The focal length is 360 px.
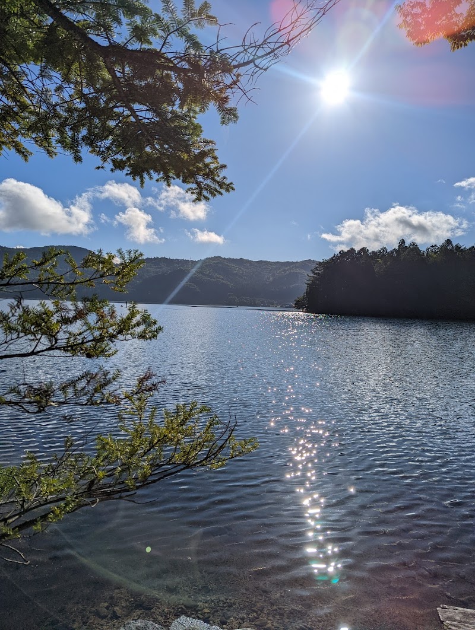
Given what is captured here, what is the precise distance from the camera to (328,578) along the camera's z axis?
7.51 meters

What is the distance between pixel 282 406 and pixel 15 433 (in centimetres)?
1371

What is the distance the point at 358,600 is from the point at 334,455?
294 inches

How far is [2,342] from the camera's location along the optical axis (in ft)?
11.3

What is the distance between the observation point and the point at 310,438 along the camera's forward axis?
16.2 m

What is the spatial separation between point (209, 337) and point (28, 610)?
58.4 meters

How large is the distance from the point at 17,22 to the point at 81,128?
5.45 ft

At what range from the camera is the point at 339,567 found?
7852 millimetres

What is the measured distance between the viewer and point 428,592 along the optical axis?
7.14 metres

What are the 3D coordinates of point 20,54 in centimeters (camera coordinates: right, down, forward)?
(-279, -335, 466)

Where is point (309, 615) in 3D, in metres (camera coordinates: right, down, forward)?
(1.31, 5.46, 6.58)

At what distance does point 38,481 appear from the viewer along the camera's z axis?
181 inches

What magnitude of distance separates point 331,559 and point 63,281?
26.7ft

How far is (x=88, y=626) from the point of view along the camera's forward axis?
20.0 feet

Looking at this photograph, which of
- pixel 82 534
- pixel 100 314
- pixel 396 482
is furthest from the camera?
pixel 396 482

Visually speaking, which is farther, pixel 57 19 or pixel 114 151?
pixel 114 151

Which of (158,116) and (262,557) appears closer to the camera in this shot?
(158,116)

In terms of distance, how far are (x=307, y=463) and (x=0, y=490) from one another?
10.9 meters

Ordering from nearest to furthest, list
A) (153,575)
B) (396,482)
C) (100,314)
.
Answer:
(100,314) < (153,575) < (396,482)

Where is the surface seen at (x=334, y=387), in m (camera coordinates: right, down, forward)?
(7.30, 5.43, 27.27)

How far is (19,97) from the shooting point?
570cm

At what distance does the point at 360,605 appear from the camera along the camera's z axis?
22.4 ft

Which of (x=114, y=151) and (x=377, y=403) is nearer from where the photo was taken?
(x=114, y=151)
